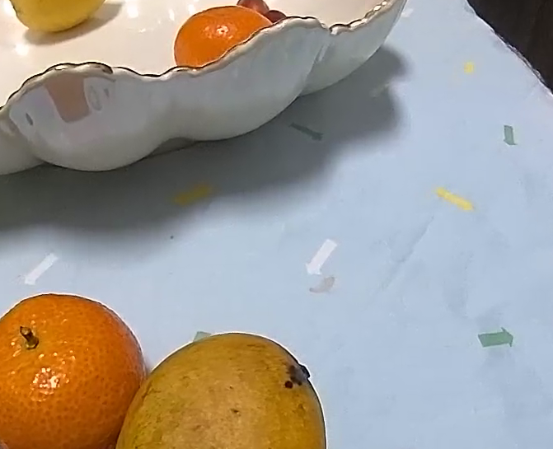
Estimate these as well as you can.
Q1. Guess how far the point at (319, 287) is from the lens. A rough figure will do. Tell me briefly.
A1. From the viewpoint of this photo, the point at (319, 287) is 0.16 m away.

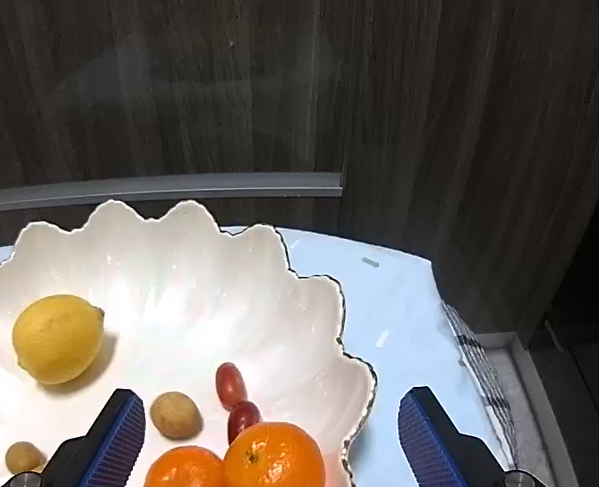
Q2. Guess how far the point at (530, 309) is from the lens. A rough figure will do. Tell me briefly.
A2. From the viewpoint of this photo, the point at (530, 309) is 0.75 m away.

